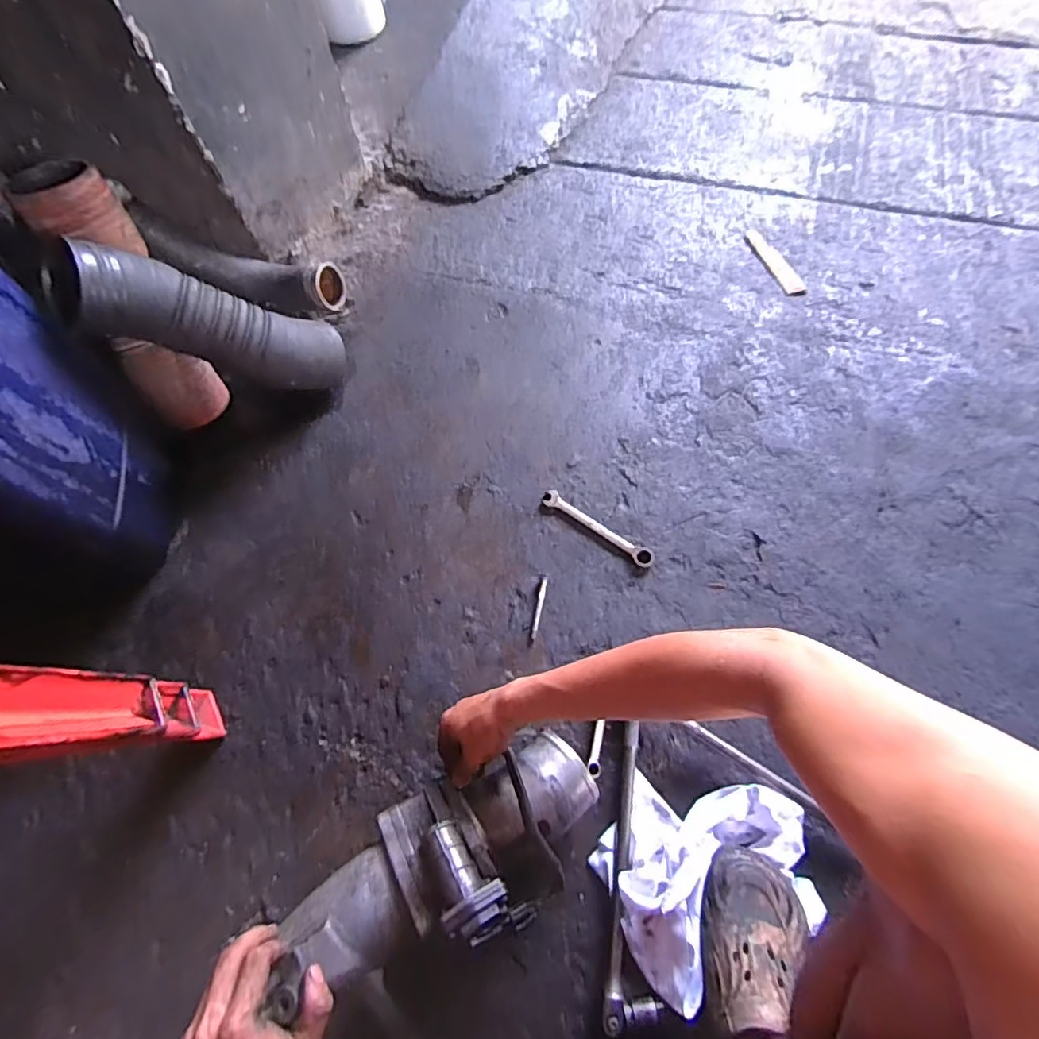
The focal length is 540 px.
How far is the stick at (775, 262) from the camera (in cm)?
96.3
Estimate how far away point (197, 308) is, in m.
0.672
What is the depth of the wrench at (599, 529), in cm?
75.7
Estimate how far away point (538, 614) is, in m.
0.719
